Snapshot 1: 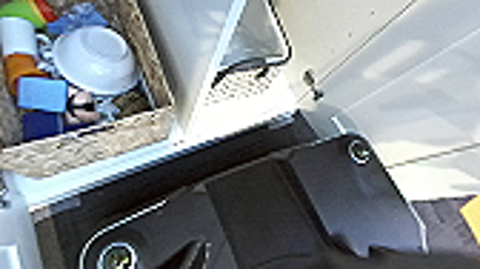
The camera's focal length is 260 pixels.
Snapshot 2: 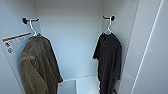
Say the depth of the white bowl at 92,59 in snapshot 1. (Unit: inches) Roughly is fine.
21 in
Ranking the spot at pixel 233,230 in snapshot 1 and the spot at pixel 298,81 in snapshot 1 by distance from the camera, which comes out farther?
the spot at pixel 298,81 in snapshot 1
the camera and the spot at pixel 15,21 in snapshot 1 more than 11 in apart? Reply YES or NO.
YES
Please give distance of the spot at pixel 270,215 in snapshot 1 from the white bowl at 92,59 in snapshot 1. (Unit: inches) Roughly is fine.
20 in
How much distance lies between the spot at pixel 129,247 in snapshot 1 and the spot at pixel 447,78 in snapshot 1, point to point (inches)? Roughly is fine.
25 in
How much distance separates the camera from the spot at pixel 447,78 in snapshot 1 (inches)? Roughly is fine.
19 in
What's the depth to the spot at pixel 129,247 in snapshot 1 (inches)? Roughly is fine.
16 in
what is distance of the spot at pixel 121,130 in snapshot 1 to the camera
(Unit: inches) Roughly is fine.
19 in
